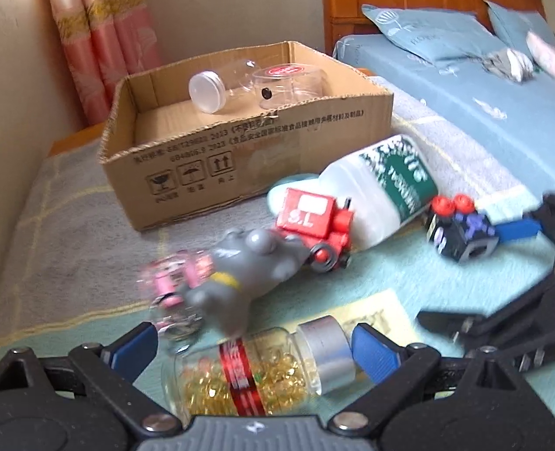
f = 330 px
Q: So how far is point (334, 294) from point (243, 135), in millimetres? No need to be exact.
A: 133
Q: Checking: how far is point (480, 15) from point (489, 124), in millimetres? No need to be exact.
A: 1192
Q: Am I right that point (218, 111) is closer to the camera than point (334, 294), or not? (Y/N)
A: N.
Q: What's the distance from my viewpoint to point (489, 124), in millimetres? No need to be exact.
A: 620
Q: Which of point (220, 8) and point (243, 135) is at the front, depth-wise?
A: point (243, 135)
Q: I need to know if point (16, 205) is closer than 500 millimetres to the camera. (Y/N)
A: Y.
Q: How much distance separates the camera from point (480, 15), in millimetres? No need to be exact.
A: 1189
